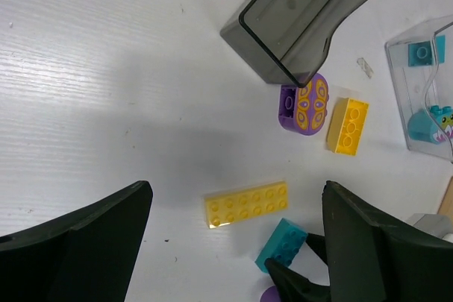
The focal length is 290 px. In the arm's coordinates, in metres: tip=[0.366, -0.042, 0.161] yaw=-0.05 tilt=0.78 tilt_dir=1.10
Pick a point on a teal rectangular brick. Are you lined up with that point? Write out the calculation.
Teal rectangular brick: pixel (287, 238)
Spot straight below the gripper: (175, 146)
Error right in the picture ≈ 0.121 m
Error up in the picture ≈ -0.111 m
Picture right, in the arm's axes = (cos(yaw), sin(yaw)) = (cos(-0.05), sin(-0.05)) = (0.999, -0.050)
Picture up, in the arm's axes = (-sin(yaw), cos(yaw)) = (0.050, 0.999)
Move = error right × picture right + error up × picture up = 0.121 × (0.999, -0.050) + (-0.111) × (0.050, 0.999) = (0.115, -0.117) m
Target = tip + move = (0.366, -0.042) + (0.115, -0.117) = (0.481, -0.159) m
Length of the move = √(0.115² + (-0.117)²) = 0.164 m
Lined up (within 0.02 m)? 0.164 ≥ 0.02, so no
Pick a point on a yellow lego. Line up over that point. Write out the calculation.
Yellow lego: pixel (233, 207)
Spot straight below the gripper: (175, 146)
Error right in the picture ≈ 0.056 m
Error up in the picture ≈ -0.067 m
Picture right, in the arm's axes = (cos(yaw), sin(yaw)) = (cos(-0.05), sin(-0.05)) = (0.999, -0.050)
Picture up, in the arm's axes = (-sin(yaw), cos(yaw)) = (0.050, 0.999)
Move = error right × picture right + error up × picture up = 0.056 × (0.999, -0.050) + (-0.067) × (0.050, 0.999) = (0.053, -0.070) m
Target = tip + move = (0.366, -0.042) + (0.053, -0.070) = (0.419, -0.112) m
Length of the move = √(0.053² + (-0.070)²) = 0.088 m
Lined up before moving (within 0.02 m)? 0.088 ≥ 0.02, so no
